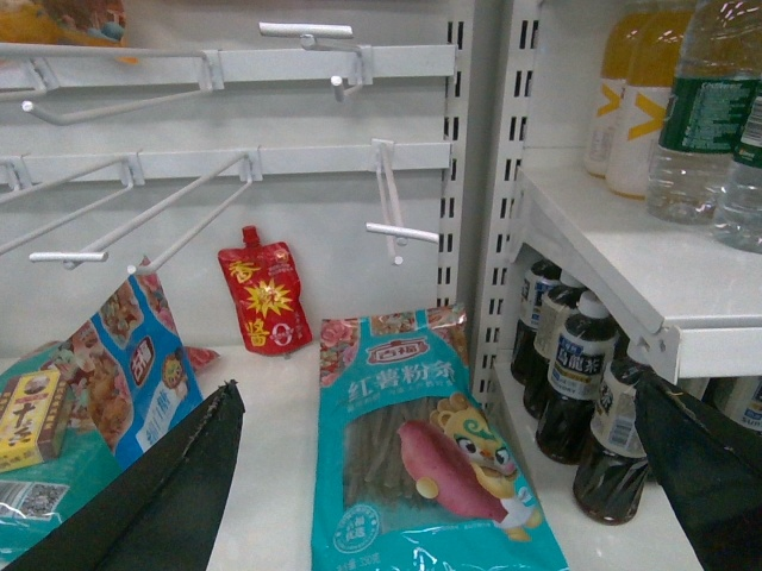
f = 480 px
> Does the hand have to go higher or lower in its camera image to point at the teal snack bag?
down
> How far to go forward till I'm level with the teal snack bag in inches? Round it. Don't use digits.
nine inches
